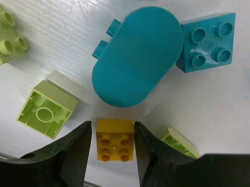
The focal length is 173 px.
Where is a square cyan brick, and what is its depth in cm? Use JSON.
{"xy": [205, 41], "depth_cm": 10.6}
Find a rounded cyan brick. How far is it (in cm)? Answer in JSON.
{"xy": [137, 57], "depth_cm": 9.8}
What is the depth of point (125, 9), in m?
0.114
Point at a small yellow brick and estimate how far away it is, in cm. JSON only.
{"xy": [115, 140], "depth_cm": 14.0}
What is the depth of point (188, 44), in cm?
10.6
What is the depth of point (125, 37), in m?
0.094
